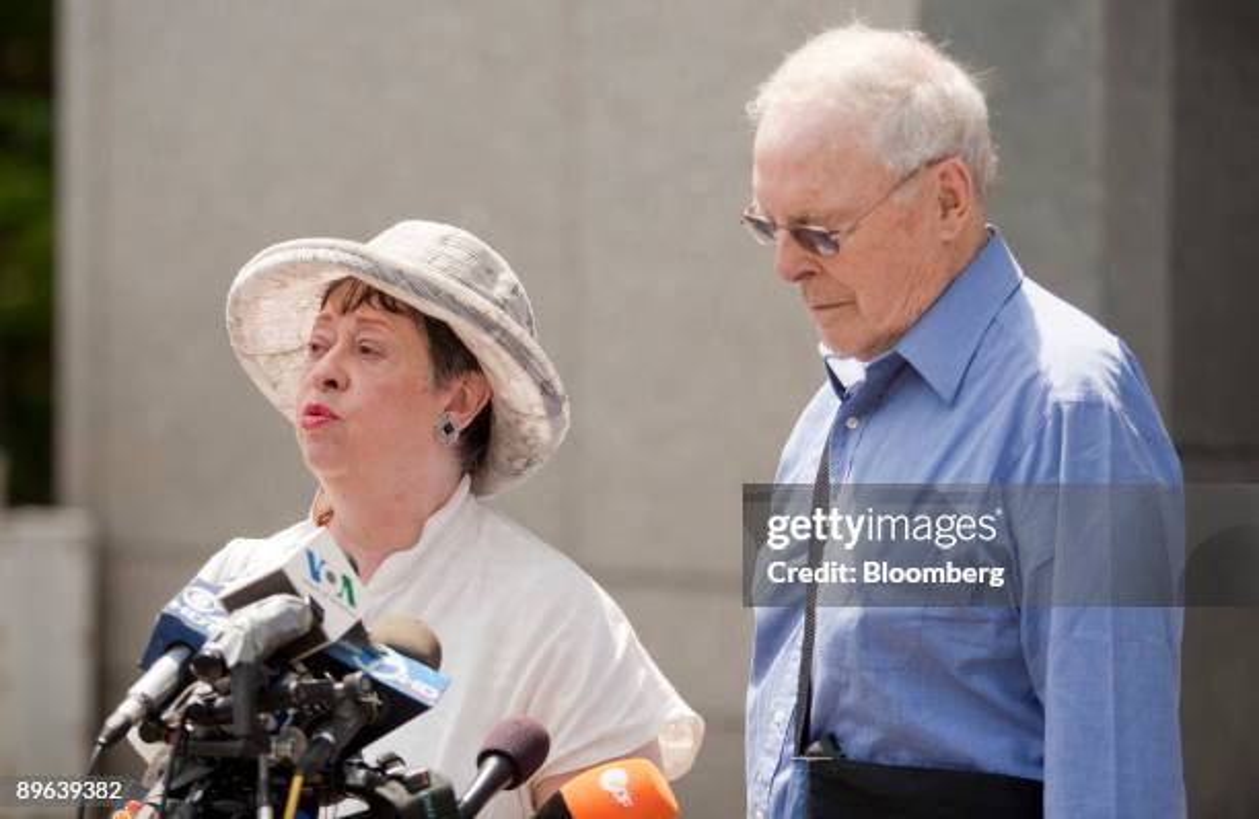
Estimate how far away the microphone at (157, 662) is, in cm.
443.4
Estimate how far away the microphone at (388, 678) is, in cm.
455.5
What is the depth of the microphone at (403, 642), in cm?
493.7
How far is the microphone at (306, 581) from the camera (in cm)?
448.8
